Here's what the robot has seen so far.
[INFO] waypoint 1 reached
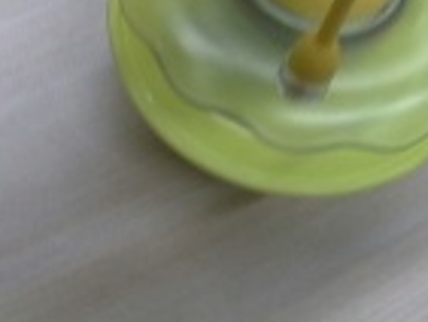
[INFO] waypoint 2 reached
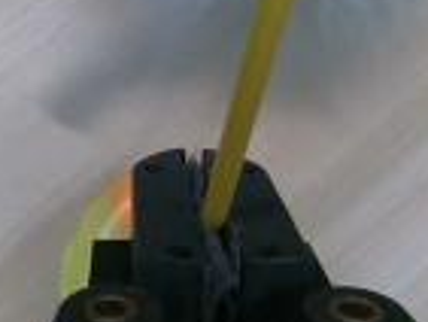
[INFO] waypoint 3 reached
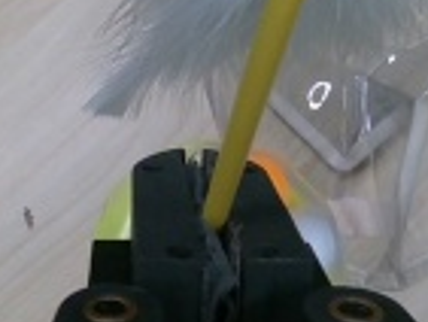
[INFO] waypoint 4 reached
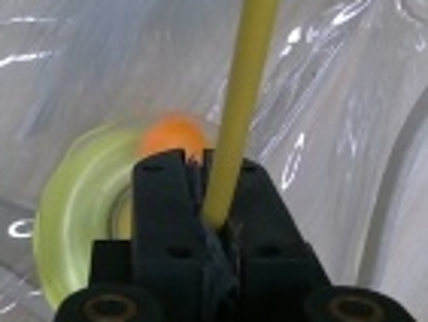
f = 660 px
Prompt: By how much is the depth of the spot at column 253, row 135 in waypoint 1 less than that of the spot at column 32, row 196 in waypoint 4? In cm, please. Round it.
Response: 18 centimeters.

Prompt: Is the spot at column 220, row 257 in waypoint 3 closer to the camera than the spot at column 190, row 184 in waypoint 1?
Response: Yep.

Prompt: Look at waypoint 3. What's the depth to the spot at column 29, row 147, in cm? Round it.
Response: Approximately 45 centimeters.

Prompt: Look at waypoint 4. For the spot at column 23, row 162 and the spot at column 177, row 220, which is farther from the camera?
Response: The spot at column 23, row 162.

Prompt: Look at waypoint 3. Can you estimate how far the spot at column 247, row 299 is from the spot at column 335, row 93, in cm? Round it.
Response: Approximately 37 centimeters.

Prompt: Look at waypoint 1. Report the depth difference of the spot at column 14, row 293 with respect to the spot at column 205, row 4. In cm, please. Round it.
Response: Approximately 3 centimeters.

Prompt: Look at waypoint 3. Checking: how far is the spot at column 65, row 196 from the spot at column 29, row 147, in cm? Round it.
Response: Approximately 4 centimeters.

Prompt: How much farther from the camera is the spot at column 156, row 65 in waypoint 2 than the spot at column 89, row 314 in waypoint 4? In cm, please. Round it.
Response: 22 centimeters.

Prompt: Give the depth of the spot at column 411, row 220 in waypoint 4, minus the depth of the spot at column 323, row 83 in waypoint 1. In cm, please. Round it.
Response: 22 centimeters.

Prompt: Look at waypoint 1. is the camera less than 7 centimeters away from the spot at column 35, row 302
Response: Nope.

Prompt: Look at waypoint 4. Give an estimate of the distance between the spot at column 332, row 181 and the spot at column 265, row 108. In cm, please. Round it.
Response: Approximately 5 centimeters.

